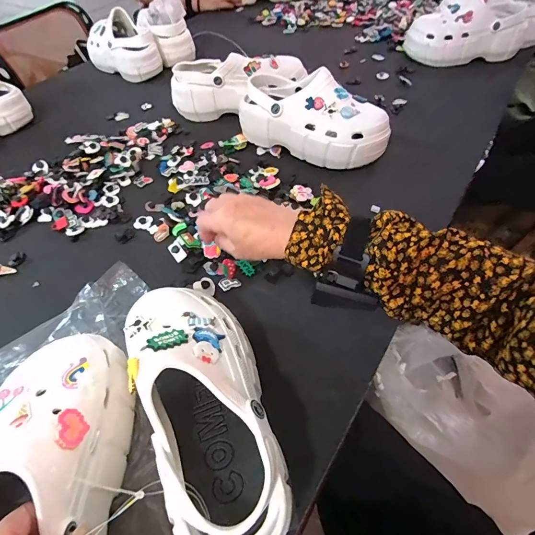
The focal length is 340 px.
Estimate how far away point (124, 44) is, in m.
0.794
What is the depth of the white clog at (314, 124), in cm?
57.2
